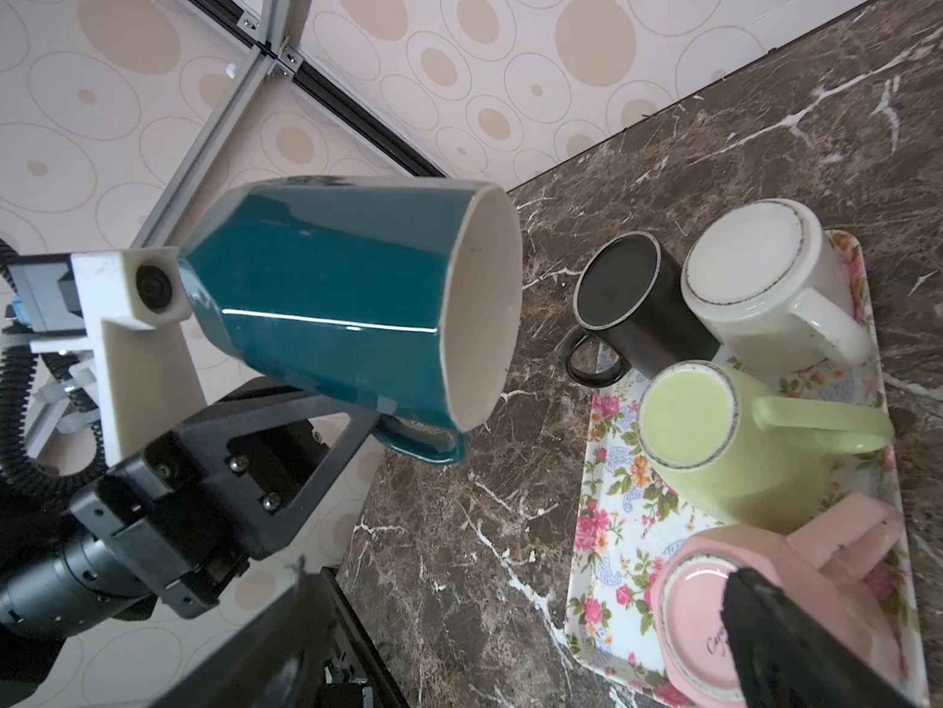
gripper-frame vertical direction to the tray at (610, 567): Down
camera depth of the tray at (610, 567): 32.7 centimetres
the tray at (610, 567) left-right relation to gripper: Right
